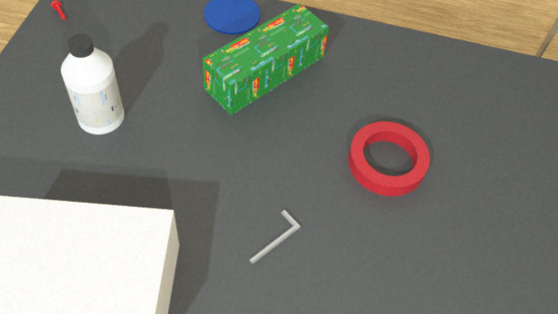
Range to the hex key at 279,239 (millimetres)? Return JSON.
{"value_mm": 762}
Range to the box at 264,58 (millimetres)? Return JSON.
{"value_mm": 851}
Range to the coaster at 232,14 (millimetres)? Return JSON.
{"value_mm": 988}
